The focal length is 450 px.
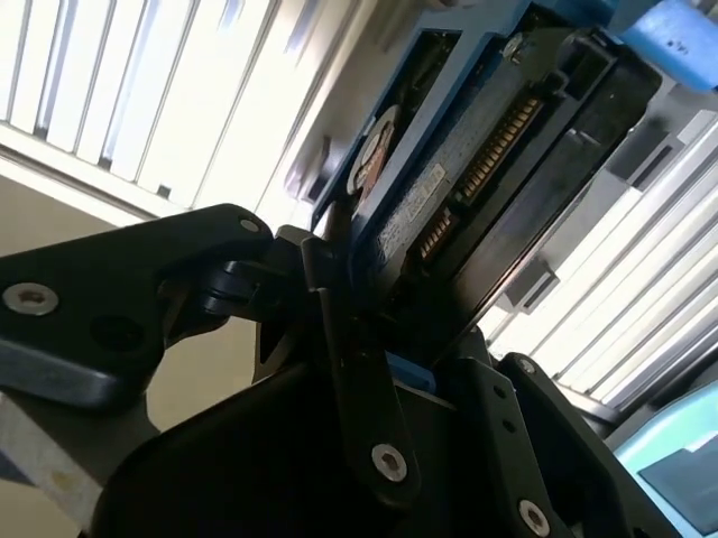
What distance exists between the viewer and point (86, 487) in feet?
0.19

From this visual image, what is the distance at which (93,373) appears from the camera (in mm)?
62

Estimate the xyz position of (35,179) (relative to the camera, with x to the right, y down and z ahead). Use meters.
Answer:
(-0.218, -0.059, 0.299)

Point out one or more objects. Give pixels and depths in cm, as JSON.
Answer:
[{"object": "disk", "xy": [449, 191], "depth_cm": 10.6}]

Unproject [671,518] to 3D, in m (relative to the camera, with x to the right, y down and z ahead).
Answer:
(0.315, 0.252, 0.440)

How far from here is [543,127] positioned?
0.305 ft

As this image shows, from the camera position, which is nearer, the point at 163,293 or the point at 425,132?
the point at 163,293

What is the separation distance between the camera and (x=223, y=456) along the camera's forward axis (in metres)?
0.07

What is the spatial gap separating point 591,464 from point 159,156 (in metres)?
0.29

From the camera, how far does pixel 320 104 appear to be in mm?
276

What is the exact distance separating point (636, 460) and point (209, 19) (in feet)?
1.56

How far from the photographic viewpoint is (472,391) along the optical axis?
9.6cm

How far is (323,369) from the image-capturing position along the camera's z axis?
3.23 inches

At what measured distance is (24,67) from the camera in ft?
0.87

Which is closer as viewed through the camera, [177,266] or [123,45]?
[177,266]

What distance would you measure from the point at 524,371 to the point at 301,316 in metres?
0.06

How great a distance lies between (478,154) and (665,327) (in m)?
0.36

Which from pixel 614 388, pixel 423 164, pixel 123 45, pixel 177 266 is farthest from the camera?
pixel 614 388
